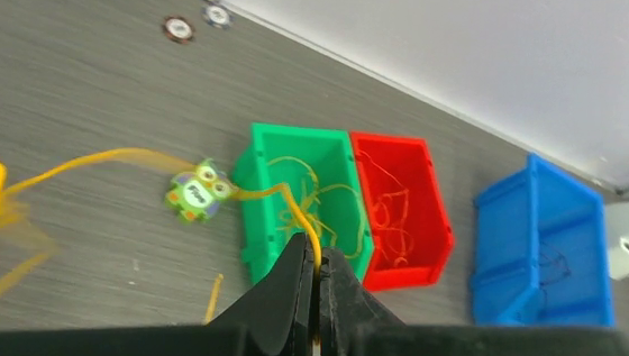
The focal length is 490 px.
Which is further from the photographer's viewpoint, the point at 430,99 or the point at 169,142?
the point at 430,99

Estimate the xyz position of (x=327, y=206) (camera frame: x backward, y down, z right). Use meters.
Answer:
(-0.563, 0.033, 0.015)

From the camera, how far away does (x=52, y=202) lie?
458mm

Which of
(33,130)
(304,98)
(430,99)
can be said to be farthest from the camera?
(430,99)

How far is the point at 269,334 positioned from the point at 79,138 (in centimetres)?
48.1

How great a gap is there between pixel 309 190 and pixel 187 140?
5.93 inches

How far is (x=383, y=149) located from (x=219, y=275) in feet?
0.814

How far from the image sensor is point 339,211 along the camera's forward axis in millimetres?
545

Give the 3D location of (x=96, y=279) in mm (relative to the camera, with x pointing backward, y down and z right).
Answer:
(-448, 93, -201)

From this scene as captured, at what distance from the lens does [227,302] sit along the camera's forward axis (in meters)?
0.498

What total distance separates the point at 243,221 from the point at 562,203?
49.3 centimetres

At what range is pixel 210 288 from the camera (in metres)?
0.495

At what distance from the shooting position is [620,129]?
82.9cm

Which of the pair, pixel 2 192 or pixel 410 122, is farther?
pixel 410 122

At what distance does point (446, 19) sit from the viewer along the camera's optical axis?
66.7 centimetres

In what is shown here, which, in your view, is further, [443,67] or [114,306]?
[443,67]

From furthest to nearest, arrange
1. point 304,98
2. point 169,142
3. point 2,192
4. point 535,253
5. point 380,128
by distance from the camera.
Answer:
point 380,128, point 304,98, point 535,253, point 169,142, point 2,192

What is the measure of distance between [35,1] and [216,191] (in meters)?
0.283

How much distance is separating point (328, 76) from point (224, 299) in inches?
13.92

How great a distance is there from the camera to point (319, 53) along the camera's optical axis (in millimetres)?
709

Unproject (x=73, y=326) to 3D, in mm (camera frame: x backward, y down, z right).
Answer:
(-425, 130, -211)

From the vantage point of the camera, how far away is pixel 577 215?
71.8 cm

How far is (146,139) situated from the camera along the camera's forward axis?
0.528 metres
